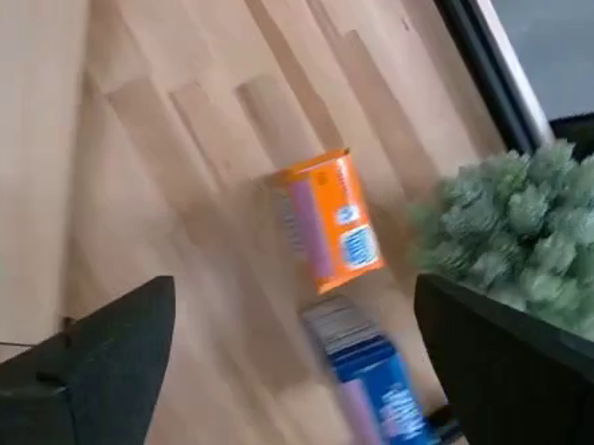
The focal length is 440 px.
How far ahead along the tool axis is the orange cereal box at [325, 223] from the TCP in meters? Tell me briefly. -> Looks like 0.127 m.
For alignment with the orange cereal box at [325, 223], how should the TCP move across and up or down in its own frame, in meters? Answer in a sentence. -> Move 0.025 m right and 0.031 m down.
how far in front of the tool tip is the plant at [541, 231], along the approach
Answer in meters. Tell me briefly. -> 0.143 m from the fingertips.
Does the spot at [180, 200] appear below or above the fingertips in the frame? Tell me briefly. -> In the frame, the spot at [180, 200] is above the fingertips.
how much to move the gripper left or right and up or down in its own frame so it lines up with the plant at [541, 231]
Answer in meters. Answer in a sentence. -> Move 0.156 m right and 0.042 m down.
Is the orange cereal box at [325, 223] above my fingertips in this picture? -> Yes.
